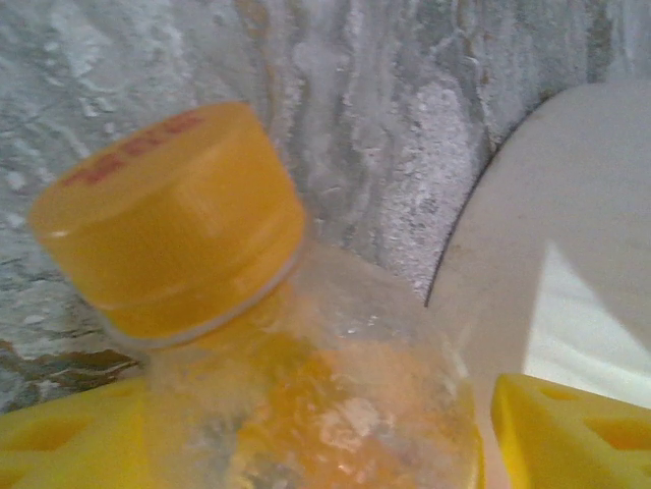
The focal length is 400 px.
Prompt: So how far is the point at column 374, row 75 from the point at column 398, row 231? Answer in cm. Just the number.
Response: 5.0

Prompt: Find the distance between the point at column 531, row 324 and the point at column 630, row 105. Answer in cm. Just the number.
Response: 8.7

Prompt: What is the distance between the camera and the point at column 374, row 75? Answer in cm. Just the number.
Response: 10.9

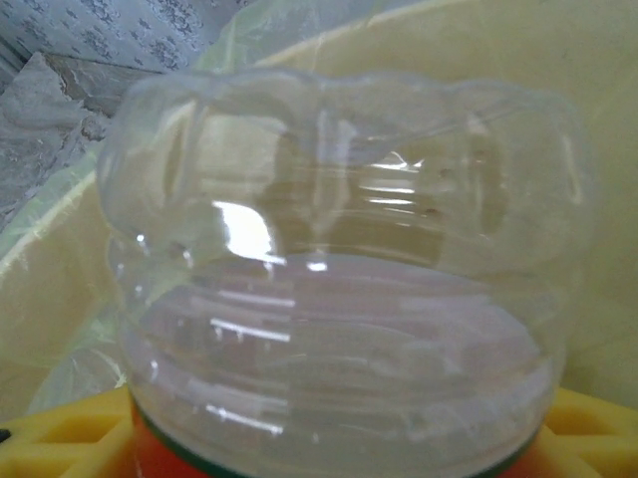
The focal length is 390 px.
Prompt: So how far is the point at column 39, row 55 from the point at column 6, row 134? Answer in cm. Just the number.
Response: 14.8

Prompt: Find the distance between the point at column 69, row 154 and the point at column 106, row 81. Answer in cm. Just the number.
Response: 12.3

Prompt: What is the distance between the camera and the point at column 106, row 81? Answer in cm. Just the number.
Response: 54.3

